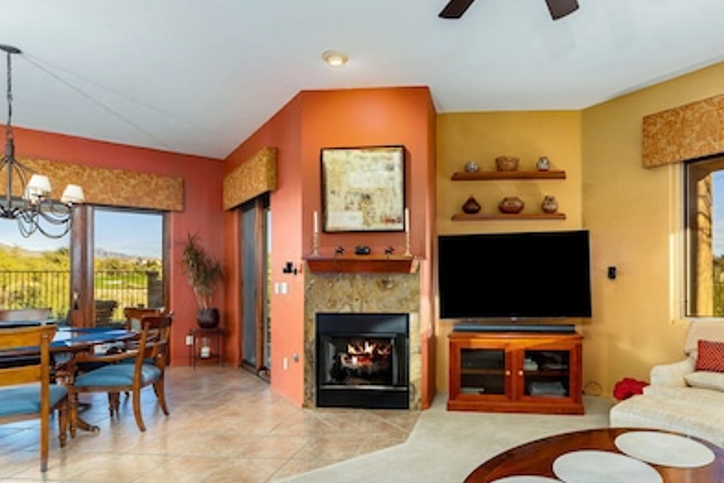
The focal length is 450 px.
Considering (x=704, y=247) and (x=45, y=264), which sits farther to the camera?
(x=45, y=264)

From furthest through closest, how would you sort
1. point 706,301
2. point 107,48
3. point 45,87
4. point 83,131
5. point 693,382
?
point 83,131 > point 45,87 > point 107,48 > point 706,301 > point 693,382

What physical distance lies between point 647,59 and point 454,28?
155 centimetres

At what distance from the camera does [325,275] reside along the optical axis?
4100 millimetres

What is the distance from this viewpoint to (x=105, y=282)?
629 centimetres

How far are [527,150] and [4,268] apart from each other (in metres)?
5.88

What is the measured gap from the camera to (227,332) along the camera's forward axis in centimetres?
655

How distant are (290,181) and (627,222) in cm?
319

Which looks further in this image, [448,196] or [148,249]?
[148,249]

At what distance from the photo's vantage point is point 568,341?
3363 mm

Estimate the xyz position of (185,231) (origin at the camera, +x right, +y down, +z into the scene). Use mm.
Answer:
(-2237, -78, 6636)

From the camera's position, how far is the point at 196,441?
3.33 metres

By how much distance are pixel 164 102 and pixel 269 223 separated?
4.78ft

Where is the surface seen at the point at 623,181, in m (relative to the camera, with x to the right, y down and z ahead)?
(2.40, -0.55, 3.75)

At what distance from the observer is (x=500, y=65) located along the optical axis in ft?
11.7

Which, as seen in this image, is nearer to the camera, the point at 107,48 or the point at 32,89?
the point at 107,48

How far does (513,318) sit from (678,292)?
142 cm

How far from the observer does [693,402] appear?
215cm

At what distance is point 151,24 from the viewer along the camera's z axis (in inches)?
137

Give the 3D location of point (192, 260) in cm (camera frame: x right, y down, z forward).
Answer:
(-211, 31, 646)

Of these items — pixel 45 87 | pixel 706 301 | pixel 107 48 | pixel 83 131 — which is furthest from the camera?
pixel 83 131

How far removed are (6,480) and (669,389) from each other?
396cm

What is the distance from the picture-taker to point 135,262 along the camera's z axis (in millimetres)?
6476
